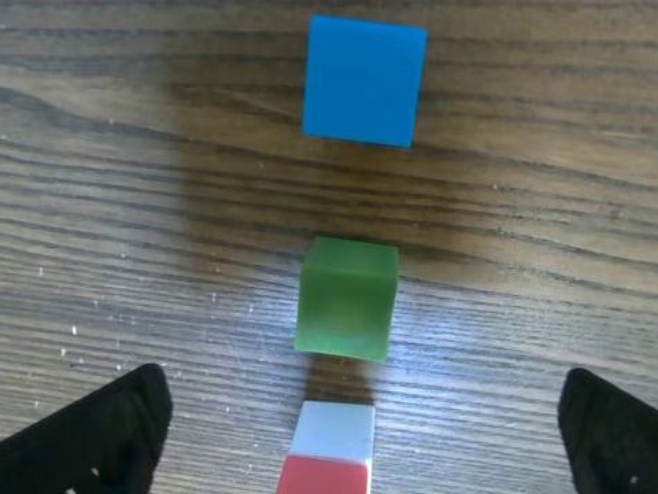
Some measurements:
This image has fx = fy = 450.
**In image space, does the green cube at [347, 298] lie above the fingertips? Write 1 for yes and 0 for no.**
1.

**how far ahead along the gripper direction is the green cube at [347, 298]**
Roughly 1.0 inches ahead of the tips.

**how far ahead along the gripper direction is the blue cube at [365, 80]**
Roughly 1.3 inches ahead of the tips.

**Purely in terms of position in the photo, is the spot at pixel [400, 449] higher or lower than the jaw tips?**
In the photo, the spot at pixel [400, 449] appears lower than the jaw tips.

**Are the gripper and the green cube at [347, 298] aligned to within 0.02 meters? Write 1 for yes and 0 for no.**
1

